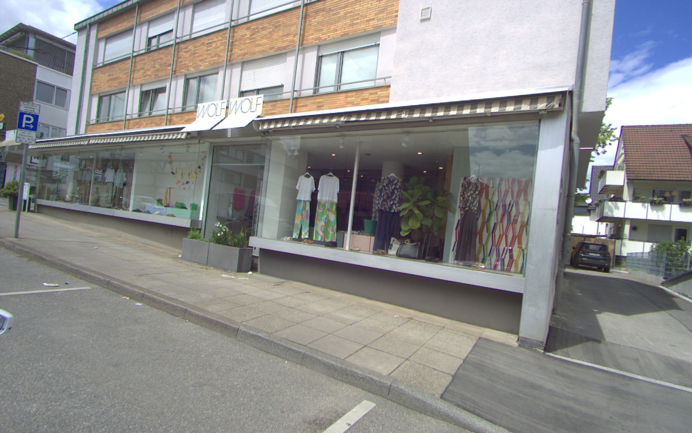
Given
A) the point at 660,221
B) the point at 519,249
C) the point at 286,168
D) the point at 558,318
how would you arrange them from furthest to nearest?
1. the point at 660,221
2. the point at 286,168
3. the point at 558,318
4. the point at 519,249

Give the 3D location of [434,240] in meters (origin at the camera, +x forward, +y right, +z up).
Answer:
(8.22, 2.01, -0.32)

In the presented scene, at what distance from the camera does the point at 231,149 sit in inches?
367

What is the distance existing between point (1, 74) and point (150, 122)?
2332 centimetres

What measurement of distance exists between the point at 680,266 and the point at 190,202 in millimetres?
19132

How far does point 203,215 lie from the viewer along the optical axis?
30.2ft

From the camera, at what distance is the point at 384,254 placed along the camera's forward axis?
6.62 meters

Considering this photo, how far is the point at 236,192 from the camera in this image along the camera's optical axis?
32.5 feet

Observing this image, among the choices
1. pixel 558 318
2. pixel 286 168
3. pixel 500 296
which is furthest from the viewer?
pixel 286 168

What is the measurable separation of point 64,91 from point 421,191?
3761 centimetres

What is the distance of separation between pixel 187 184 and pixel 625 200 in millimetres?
32020

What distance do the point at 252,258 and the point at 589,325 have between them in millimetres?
6728

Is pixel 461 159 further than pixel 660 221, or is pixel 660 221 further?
pixel 660 221

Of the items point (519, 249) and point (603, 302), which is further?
point (603, 302)

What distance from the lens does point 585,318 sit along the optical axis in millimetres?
6887

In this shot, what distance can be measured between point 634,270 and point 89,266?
2681 cm

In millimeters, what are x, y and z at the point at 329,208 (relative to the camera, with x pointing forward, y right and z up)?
(7643, -386, 374)

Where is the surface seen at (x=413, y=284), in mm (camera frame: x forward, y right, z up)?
(6029, 1122, -951)

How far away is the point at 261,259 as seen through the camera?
8001mm

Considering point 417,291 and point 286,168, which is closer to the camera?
point 417,291

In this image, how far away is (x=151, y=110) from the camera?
611 inches

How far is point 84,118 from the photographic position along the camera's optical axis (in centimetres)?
1828

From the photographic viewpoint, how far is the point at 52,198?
50.5 feet
